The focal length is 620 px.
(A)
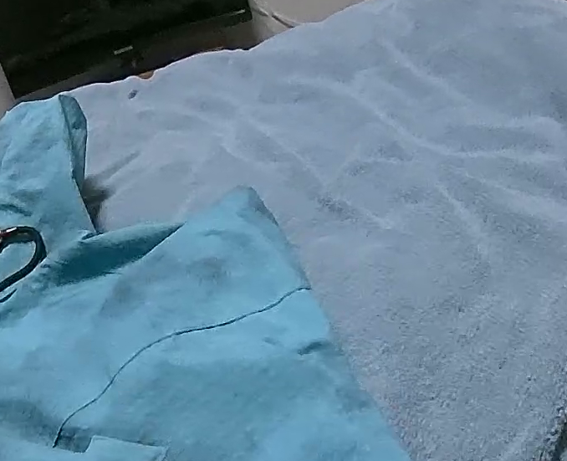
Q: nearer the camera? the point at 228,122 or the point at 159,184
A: point at 159,184
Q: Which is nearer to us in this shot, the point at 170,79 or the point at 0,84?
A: point at 170,79
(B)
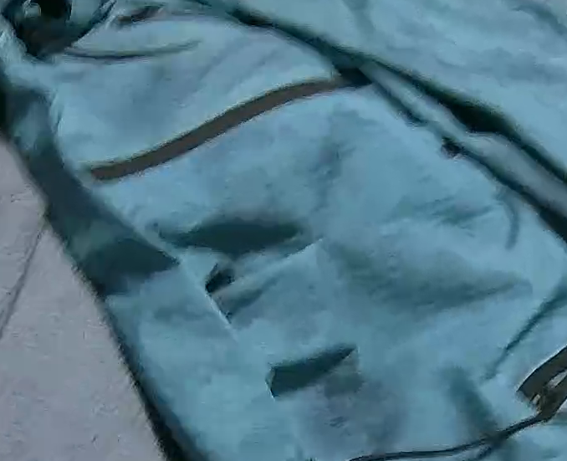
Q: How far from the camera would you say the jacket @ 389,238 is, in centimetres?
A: 27.7
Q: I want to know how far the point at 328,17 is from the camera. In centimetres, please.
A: 59.1
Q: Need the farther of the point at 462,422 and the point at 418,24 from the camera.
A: point at 418,24
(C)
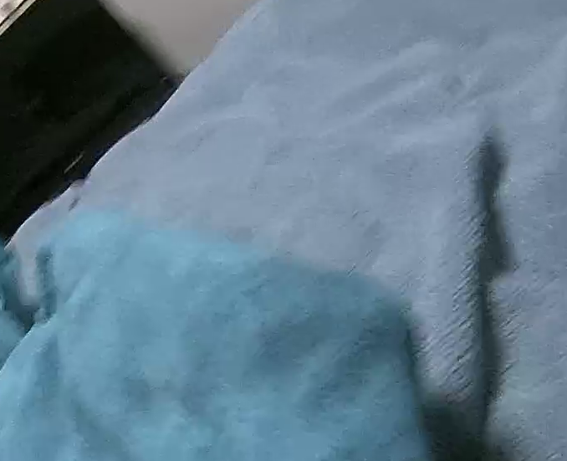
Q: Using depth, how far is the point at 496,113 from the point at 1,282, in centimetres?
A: 47.4
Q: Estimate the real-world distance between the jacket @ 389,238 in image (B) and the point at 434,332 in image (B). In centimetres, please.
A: 4.7
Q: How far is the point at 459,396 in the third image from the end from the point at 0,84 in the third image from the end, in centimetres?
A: 213.4
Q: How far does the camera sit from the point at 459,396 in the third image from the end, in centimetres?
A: 27.8
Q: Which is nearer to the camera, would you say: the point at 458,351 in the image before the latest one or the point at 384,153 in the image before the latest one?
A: point at 458,351 in the image before the latest one
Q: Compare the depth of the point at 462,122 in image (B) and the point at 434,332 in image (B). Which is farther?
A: point at 462,122 in image (B)
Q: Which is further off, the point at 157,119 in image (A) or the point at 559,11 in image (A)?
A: point at 157,119 in image (A)
